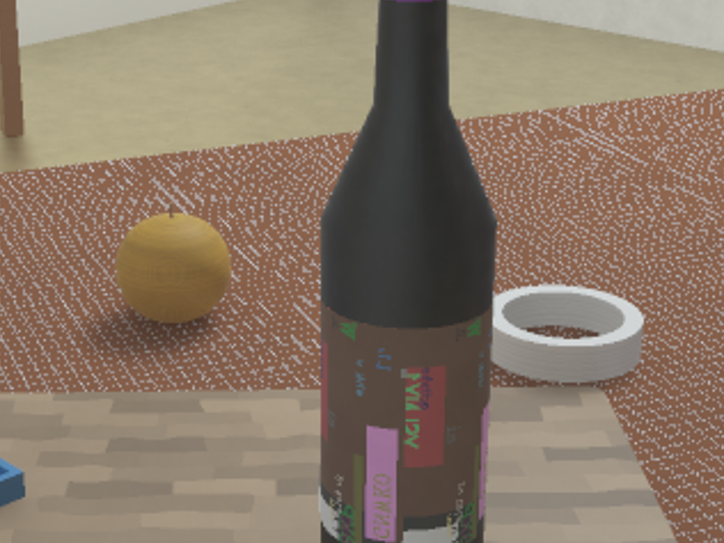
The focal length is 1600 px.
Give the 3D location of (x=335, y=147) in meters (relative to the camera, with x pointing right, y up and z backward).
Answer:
(-0.024, 0.111, -1.434)

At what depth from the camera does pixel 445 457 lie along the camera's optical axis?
70.3 cm

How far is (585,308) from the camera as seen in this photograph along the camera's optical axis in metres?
1.055

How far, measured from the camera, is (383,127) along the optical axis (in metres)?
0.669

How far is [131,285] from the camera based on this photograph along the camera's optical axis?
1.029 metres

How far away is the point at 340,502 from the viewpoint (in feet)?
2.368

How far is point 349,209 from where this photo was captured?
67.5cm

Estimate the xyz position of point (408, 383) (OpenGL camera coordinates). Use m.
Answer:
(0.020, -0.048, -0.686)

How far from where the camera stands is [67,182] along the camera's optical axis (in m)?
1.335

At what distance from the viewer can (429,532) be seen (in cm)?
71.4

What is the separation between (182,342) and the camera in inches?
40.55

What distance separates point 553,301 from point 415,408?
38.3 cm

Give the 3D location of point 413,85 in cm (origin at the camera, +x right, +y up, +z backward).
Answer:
(2.1, 7.6, -66.2)
